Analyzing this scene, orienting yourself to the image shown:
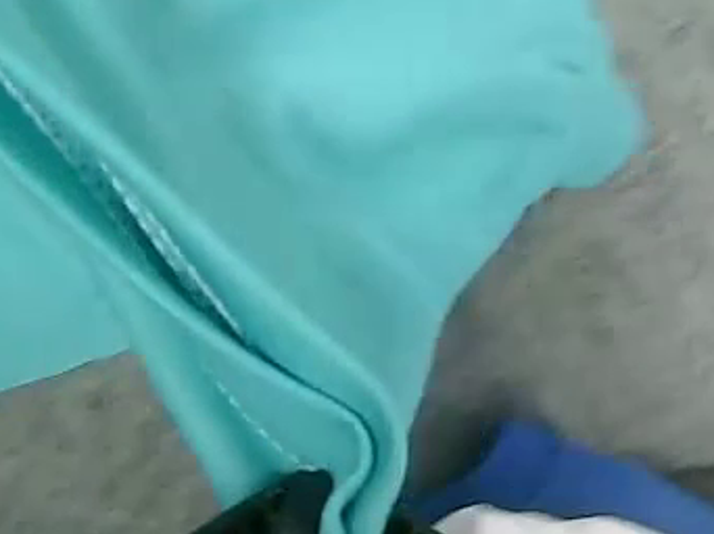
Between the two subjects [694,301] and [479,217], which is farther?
[694,301]

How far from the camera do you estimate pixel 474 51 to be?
0.733ft

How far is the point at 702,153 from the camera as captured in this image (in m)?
0.279

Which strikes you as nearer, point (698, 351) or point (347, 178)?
point (347, 178)

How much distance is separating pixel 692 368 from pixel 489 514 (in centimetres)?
10.9

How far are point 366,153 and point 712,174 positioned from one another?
123 millimetres

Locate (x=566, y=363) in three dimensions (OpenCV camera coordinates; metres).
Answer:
(0.063, 0.029, 0.280)

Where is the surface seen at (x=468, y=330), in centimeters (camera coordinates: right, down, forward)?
(3.2, 1.8, 26.6)

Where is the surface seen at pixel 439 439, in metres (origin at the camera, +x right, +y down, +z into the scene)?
(0.024, 0.050, 0.271)

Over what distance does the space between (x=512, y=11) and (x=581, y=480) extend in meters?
0.128

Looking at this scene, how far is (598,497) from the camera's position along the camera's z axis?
26.0 centimetres

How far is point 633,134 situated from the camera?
26.6cm

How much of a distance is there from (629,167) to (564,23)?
0.056 meters

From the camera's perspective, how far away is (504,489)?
0.844ft

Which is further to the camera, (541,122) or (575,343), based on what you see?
(575,343)

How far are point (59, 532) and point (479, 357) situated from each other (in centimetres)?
12.2

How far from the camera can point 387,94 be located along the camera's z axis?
0.715 ft

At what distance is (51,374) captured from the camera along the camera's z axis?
0.750 ft

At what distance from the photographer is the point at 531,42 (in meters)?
0.229

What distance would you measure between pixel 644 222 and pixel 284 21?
0.126 meters

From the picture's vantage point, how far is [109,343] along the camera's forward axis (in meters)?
0.226
